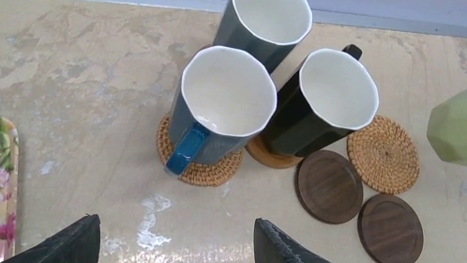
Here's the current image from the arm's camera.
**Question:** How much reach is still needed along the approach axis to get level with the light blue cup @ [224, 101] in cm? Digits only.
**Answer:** 16.9

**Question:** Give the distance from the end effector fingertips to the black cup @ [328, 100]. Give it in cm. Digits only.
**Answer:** 26.5

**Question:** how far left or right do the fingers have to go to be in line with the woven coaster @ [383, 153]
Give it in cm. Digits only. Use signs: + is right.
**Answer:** 25.0

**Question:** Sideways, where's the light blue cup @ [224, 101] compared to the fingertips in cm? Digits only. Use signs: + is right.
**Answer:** 3.3

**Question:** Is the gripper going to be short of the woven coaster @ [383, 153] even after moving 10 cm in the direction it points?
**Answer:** Yep

